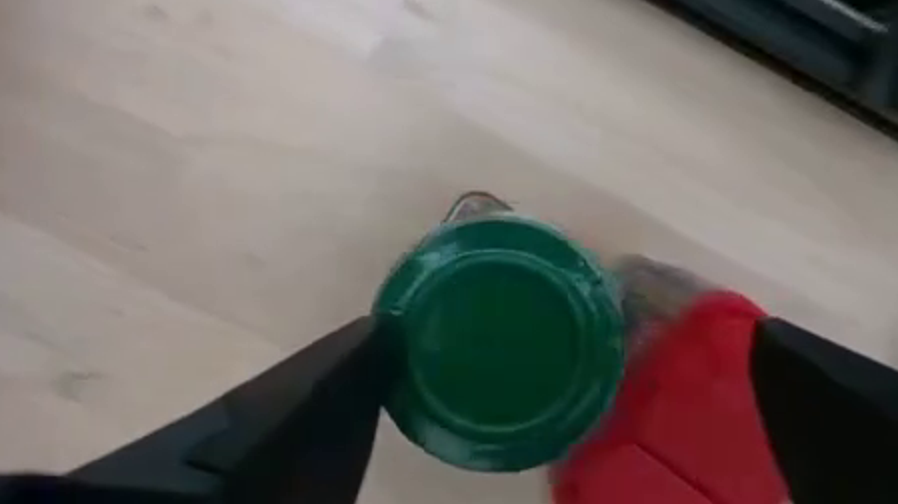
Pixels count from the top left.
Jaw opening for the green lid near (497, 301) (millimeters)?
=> My estimate is 35 mm.
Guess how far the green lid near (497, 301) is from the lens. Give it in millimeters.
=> I'd say 105 mm.
